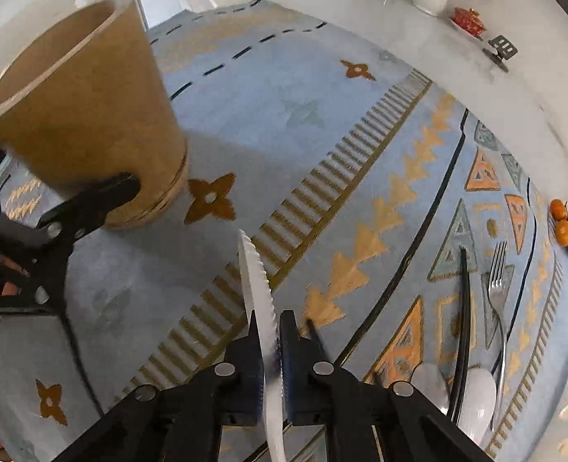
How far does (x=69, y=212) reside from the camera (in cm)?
8.3

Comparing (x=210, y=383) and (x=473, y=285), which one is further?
(x=473, y=285)

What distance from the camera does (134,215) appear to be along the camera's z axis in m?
0.137

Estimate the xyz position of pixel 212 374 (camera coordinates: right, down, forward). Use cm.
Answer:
(-2.2, 4.4, 6.7)

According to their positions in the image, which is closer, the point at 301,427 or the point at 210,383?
the point at 210,383

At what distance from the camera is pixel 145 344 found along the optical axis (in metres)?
0.126

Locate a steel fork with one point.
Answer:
[498,286]

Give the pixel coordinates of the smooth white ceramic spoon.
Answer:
(476, 402)

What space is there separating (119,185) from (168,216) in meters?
0.054

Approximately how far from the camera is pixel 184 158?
15.6 cm

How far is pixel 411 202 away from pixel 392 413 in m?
0.153

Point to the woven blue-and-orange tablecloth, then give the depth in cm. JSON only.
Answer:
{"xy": [306, 133], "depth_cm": 18.6}

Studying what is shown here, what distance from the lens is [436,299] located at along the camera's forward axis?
151 millimetres

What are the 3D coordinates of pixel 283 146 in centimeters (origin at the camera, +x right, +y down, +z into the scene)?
(0.0, -6.1, 17.9)

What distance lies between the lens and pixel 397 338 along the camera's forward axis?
0.462 feet

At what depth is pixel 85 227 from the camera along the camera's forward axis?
91 millimetres

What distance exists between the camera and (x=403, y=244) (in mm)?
162

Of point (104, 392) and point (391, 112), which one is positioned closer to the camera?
point (104, 392)

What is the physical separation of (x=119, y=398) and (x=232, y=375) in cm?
11.4

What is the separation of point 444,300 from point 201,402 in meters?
0.167
